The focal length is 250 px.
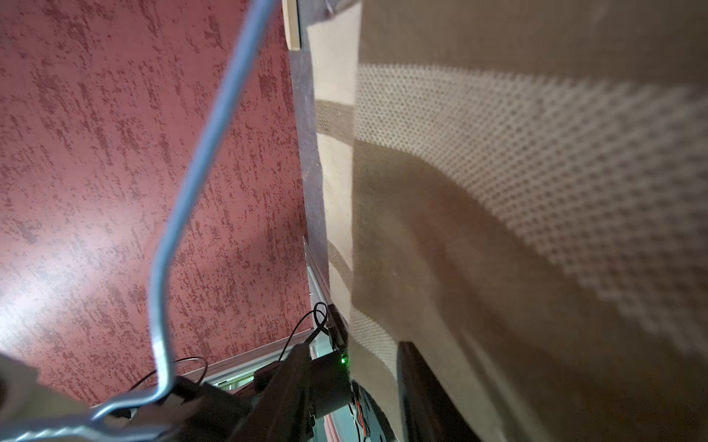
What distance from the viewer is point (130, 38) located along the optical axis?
372 millimetres

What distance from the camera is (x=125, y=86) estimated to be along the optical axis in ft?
1.272

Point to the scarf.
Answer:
[537, 192]

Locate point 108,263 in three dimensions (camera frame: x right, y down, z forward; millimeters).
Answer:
(-453, 81, 464)

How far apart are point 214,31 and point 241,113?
12.2cm

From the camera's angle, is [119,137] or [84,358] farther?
[84,358]

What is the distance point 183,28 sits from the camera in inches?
15.46

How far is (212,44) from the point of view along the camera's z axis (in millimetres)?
414

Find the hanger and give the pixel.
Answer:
(214,126)

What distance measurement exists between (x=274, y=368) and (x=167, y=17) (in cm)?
50.2

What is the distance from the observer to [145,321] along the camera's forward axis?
531 mm

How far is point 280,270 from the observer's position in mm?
616

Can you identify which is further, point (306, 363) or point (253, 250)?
point (253, 250)

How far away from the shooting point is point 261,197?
0.535 metres

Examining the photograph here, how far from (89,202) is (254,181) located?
0.266 m

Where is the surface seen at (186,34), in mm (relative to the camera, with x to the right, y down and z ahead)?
(-262, -273, 396)

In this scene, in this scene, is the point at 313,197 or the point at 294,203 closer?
the point at 313,197

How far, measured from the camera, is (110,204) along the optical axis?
1.422 feet

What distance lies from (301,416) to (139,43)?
52.5cm
